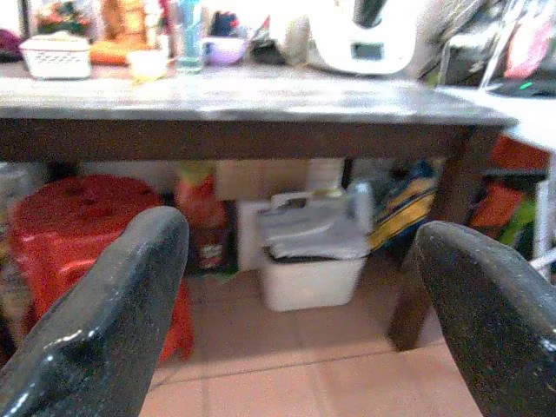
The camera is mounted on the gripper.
Question: Between point [224, 126] and the white bin at [312, 261], which is nearer the lens?
Answer: Depth-wise, of the white bin at [312, 261] and point [224, 126], the nearer is point [224, 126].

Question: Which of point [109, 189] or point [261, 251] is the shorter distance from the camera?
Answer: In the depth comparison of point [109, 189] and point [261, 251], the closer one is point [109, 189].

Question: how about point [36, 111], is it farther than 30 inches from the camera
Answer: no

Question: What's the depth of point [348, 393] in this frame? Roughly is fine.
Answer: The z-distance from the camera to point [348, 393] is 35 inches.

Question: What's the as-the-crow-flies distance from the white bin at [312, 261] to point [506, 298]? Roughly is fine.
Answer: As the crow flies, the white bin at [312, 261] to point [506, 298] is 37 inches.

